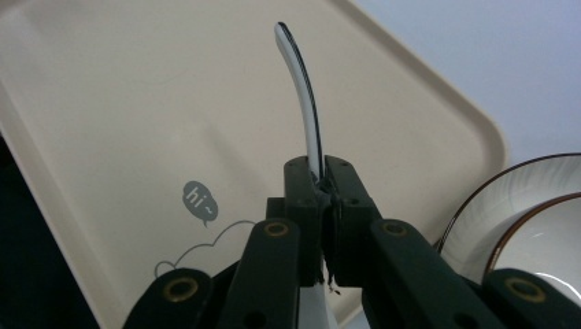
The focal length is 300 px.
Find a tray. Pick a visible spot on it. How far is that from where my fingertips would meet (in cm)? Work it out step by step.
Where the fingertips would meet: at (313, 181), depth ~ 11.2 cm
Tray: at (150, 110), depth ~ 22.5 cm
Forward = object depth - fingertip depth = 22.5 - 11.2 = 11.3 cm
Right of the fingertips ~ -11.5 cm
Down from the fingertips ~ -4.7 cm
Total distance = sqrt(forward**2 + right**2 + down**2) = sqrt(11.3**2 + (-11.5)**2 + (-4.7)**2) = 16.8 cm
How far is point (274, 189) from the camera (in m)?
0.200
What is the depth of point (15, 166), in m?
0.216
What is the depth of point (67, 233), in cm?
19.6
